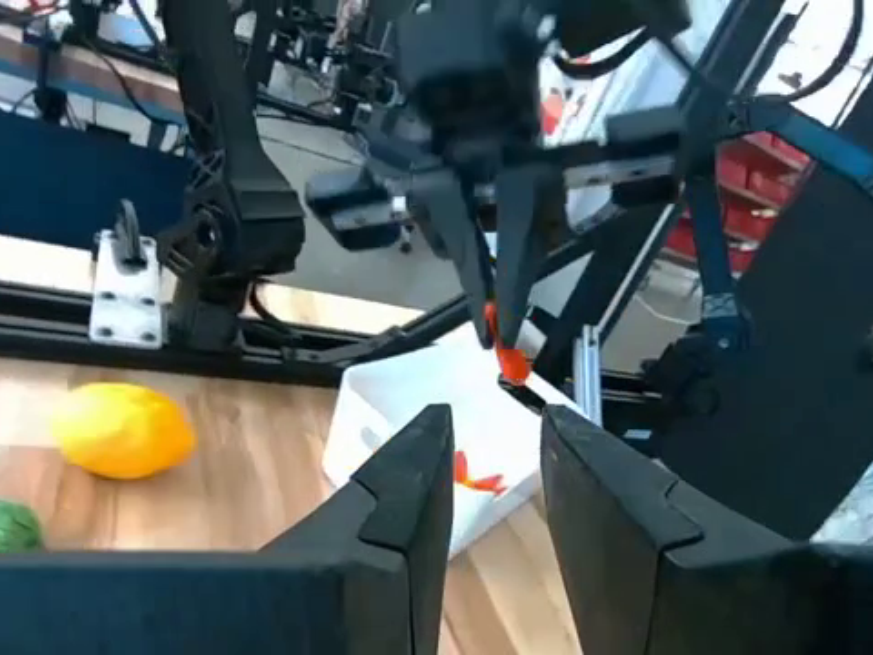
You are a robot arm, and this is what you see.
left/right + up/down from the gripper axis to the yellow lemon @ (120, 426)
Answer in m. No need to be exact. left: 0.21 m; down: 0.12 m
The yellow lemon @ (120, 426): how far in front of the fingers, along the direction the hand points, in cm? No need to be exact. approx. 21 cm
